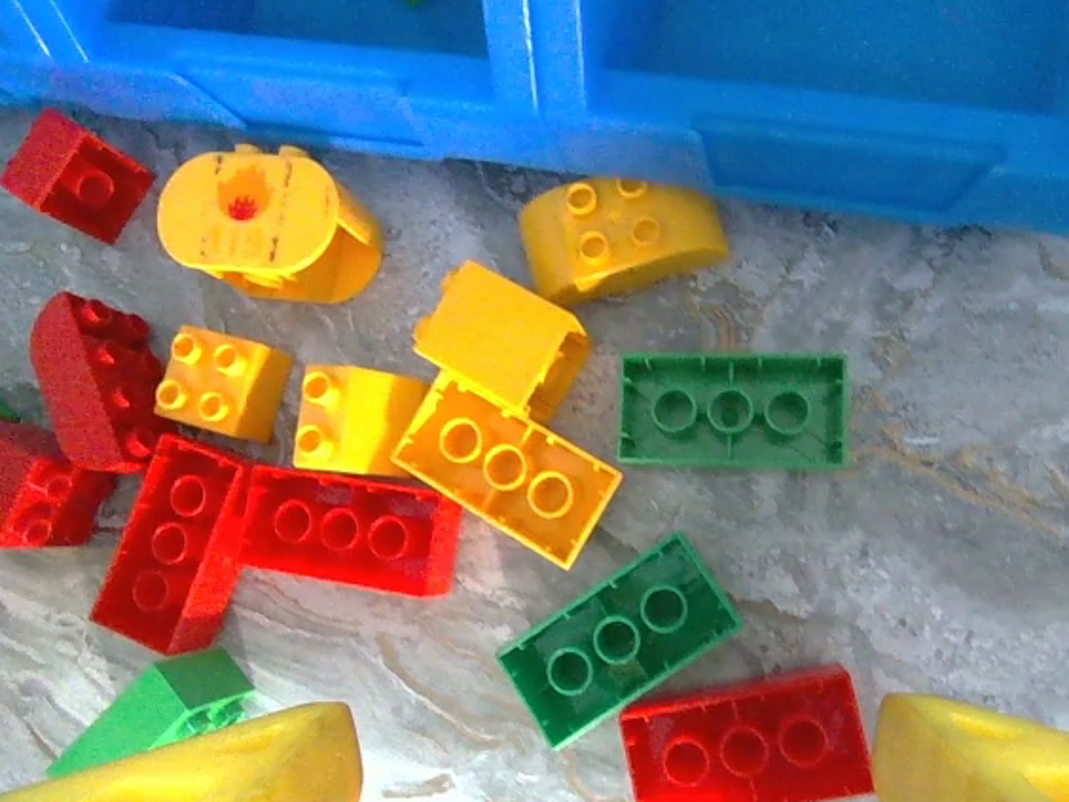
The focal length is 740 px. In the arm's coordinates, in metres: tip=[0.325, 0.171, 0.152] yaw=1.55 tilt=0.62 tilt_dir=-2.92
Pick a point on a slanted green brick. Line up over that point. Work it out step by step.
Slanted green brick: at (186, 696)
Going straight down, the gripper lands at: (687, 649)
Error right in the picture ~ -0.150 m
Error up in the picture ~ -0.013 m
Picture right, in the arm's axes = (cos(yaw), sin(yaw)) = (cos(1.55), sin(1.55)) = (0.021, 1.000)
Picture up, in the arm's axes = (-sin(yaw), cos(yaw)) = (-1.000, 0.021)
Move = error right * picture right + error up * picture up = -0.150 * (0.021, 1.000) + (-0.013) * (-1.000, 0.021) = (0.010, -0.150) m
Goal = tip + move = (0.325, 0.171) + (0.010, -0.150) = (0.335, 0.021) m
Distance to move = sqrt(0.010**2 + (-0.150)**2) = 0.150 m
Lined up before moving (within 0.02 m)? 0.150 >= 0.02, so no
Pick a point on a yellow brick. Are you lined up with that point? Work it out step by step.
Yellow brick: at (224, 380)
Going straight down, the gripper lands at: (687, 649)
Error right in the picture ~ -0.147 m
Error up in the picture ~ 0.085 m
Picture right, in the arm's axes = (cos(yaw), sin(yaw)) = (cos(1.55), sin(1.55)) = (0.021, 1.000)
Picture up, in the arm's axes = (-sin(yaw), cos(yaw)) = (-1.000, 0.021)
Move = error right * picture right + error up * picture up = -0.147 * (0.021, 1.000) + 0.085 * (-1.000, 0.021) = (-0.088, -0.145) m
Goal = tip + move = (0.325, 0.171) + (-0.088, -0.145) = (0.237, 0.026) m
Distance to move = sqrt((-0.088)**2 + (-0.145)**2) = 0.170 m
Lined up (within 0.02 m)? 0.170 >= 0.02, so no
